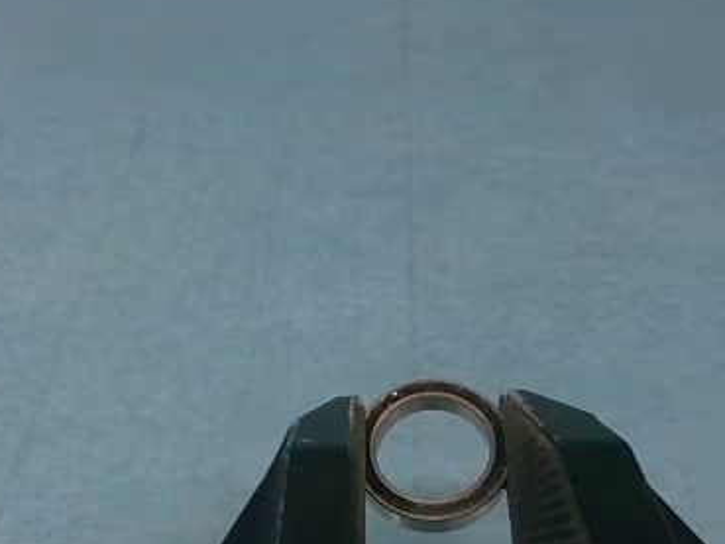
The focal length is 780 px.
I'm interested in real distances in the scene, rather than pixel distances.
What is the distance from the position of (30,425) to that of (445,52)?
161 mm

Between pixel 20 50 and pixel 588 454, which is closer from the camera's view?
pixel 588 454

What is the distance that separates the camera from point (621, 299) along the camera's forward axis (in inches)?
6.60

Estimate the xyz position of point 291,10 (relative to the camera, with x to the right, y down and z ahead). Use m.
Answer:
(-0.022, -0.082, 0.252)

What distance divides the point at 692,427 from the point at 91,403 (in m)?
0.113

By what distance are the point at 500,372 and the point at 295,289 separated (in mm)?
47

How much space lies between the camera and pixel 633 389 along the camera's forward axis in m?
0.150

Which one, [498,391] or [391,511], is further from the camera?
[498,391]

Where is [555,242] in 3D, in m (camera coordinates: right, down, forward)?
(0.044, -0.006, 0.180)

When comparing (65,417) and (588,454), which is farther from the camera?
(65,417)

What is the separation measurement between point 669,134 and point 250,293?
123 millimetres

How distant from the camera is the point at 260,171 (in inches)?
7.68

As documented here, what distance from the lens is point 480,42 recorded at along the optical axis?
0.243m

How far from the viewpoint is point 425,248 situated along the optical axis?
17.7 cm

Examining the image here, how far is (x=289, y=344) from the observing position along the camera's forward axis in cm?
15.5

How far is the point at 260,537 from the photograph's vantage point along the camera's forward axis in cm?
6.8

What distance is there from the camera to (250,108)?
214mm

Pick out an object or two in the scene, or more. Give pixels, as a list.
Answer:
- small ring [437,452]
